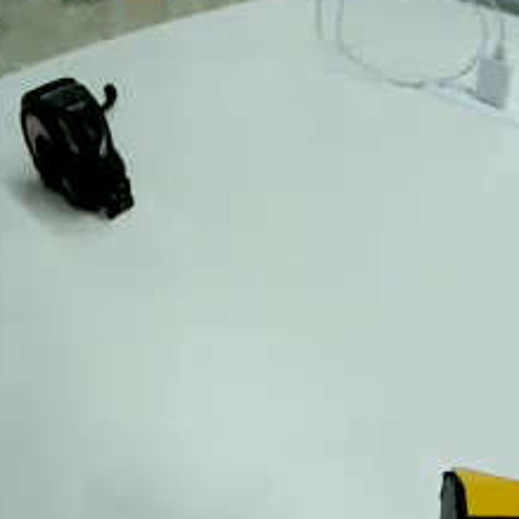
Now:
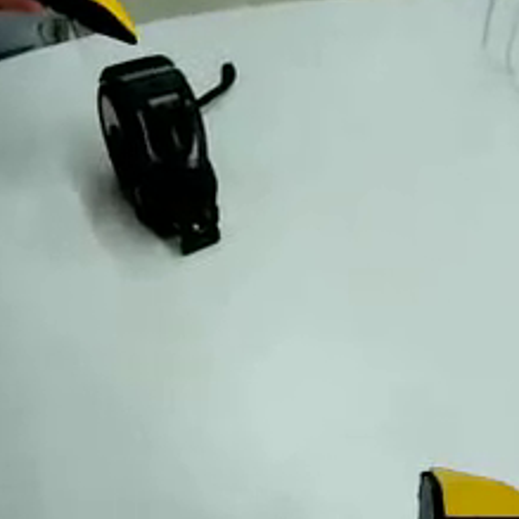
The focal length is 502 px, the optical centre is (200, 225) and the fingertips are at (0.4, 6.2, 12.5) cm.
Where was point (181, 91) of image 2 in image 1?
[87, 99]
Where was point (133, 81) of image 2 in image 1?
[51, 98]
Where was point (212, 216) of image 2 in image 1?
[125, 186]
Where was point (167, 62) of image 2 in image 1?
[72, 81]
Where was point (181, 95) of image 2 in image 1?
[88, 102]
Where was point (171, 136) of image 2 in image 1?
[87, 131]
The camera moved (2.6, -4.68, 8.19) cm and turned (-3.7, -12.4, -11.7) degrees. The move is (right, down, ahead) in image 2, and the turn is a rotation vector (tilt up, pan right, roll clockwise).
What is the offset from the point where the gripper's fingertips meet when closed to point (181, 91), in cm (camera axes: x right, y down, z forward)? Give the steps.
Match in image 1: (87, 99)
Lens distortion: too large to triangulate
Depth ~ 26.1 cm
Right of the camera ~ -1.0 cm
Down from the camera ~ -7.2 cm
From the fingertips = (right, down, depth) - fingertips = (-1.0, -7.2, 26.1) - (0.4, 6.2, 12.5) = (-1.4, -13.4, 13.6) cm
Would the fingertips close on that exact spot? no
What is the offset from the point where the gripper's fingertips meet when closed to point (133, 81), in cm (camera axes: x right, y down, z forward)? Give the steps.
Match in image 1: (51, 98)
Lens distortion: too large to triangulate
Depth ~ 26.2 cm
Right of the camera ~ -3.6 cm
Down from the camera ~ -7.8 cm
From the fingertips = (right, down, depth) - fingertips = (-3.6, -7.8, 26.2) - (0.4, 6.2, 12.5) = (-4.0, -14.0, 13.7) cm
Would the fingertips close on that exact spot? no
